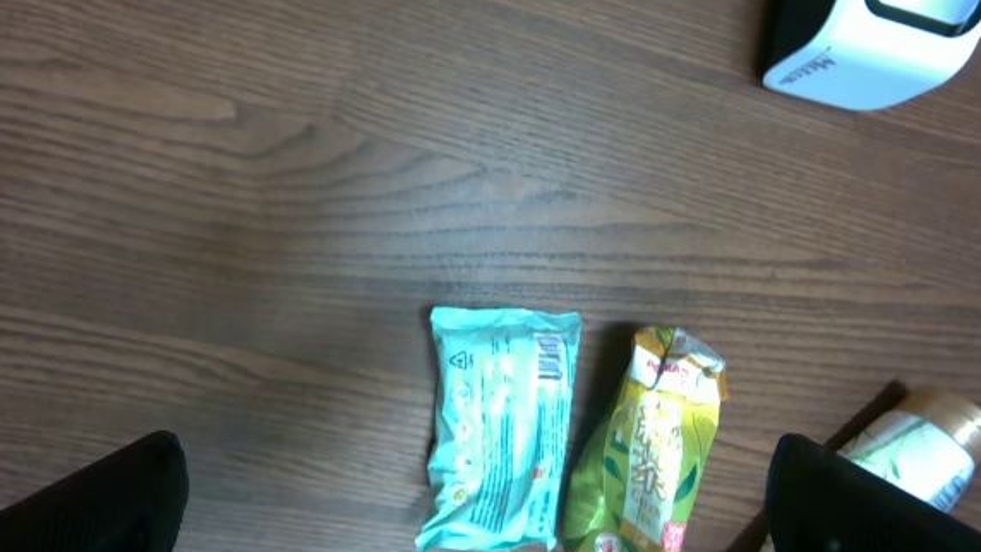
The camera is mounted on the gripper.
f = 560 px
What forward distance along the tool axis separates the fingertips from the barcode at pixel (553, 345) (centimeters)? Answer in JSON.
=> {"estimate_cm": 17.7}
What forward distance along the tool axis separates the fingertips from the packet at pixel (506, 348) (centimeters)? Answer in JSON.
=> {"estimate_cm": 17.0}
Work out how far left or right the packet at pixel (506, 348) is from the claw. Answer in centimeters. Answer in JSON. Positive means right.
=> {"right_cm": 1.9}
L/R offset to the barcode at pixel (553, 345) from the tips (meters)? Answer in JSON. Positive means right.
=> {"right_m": 0.044}
